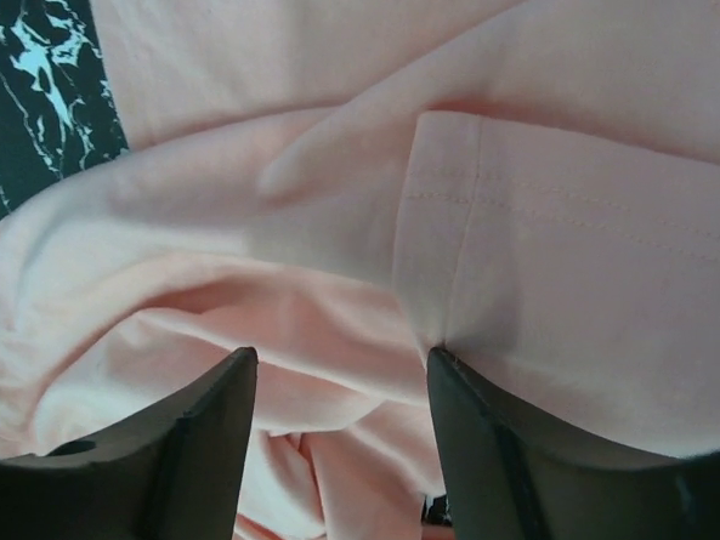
Query: If the hand keeps moving straight where it points, how far until the fingertips are level with the cloth seen at [361, 185]?
Result: 4.0 cm
Query: Estimate the left/right move needed to align the gripper with the cloth seen at [361, 185].
Result: right by 0.7 cm
